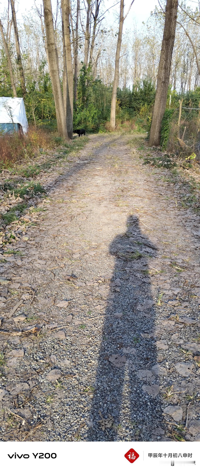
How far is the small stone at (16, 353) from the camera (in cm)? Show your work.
Edges: (8, 353), (24, 353)
True size ≈ 12.9 cm
Size in the image = 24 - 8 = 16 px
Focal length ≈ 250 px
Distance = focal length * true size / size in the image = 250 * 12.9 / 16 = 201.6 cm
